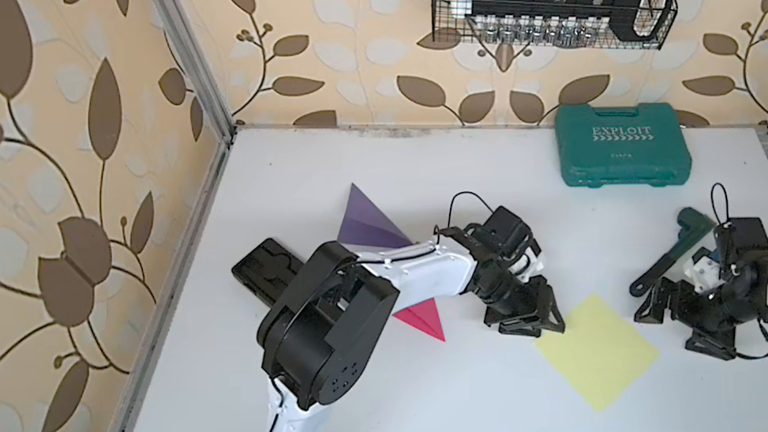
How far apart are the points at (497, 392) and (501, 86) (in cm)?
60.7
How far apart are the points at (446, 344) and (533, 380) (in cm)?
14.6
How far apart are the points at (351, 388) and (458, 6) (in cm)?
54.4
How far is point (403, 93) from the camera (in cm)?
120.1
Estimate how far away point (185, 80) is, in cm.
113.5
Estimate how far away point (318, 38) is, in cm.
109.7
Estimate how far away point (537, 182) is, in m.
1.137
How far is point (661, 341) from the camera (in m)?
0.916
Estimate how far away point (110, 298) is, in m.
0.891
